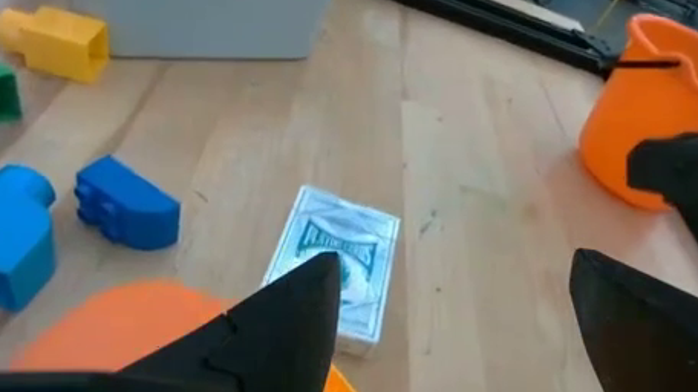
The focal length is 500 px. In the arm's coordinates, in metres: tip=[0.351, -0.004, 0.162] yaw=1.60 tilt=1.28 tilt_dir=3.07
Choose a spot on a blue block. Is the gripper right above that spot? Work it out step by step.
Blue block: at (123, 205)
Where the gripper would land: below the image
Gap right in the image ~ -0.114 m
Gap up in the image ~ 0.105 m
Image right, in the arm's axes = (cos(yaw), sin(yaw)) = (cos(1.60), sin(1.60)) = (-0.029, 1.000)
Image up, in the arm's axes = (-sin(yaw), cos(yaw)) = (-1.000, -0.029)
Move = gap right * image right + gap up * image up = -0.114 * (-0.029, 1.000) + 0.105 * (-1.000, -0.029) = (-0.102, -0.117) m
Goal = tip + move = (0.351, -0.004) + (-0.102, -0.117) = (0.249, -0.121) m
Distance to move = sqrt((-0.102)**2 + (-0.117)**2) = 0.155 m
Lined up (within 0.02 m)? 0.155 >= 0.02, so no
